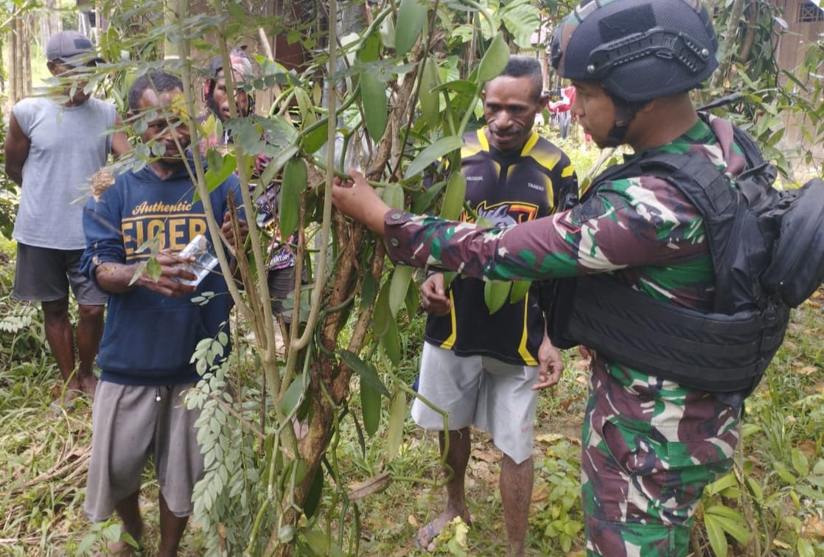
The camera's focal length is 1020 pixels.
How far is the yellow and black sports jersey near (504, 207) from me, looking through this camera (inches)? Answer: 119 in
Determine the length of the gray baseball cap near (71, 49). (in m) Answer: 0.22 m
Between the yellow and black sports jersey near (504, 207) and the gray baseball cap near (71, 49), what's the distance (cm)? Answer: 185 cm
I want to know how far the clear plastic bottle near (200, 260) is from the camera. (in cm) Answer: 271 cm
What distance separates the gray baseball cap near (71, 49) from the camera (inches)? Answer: 151 in
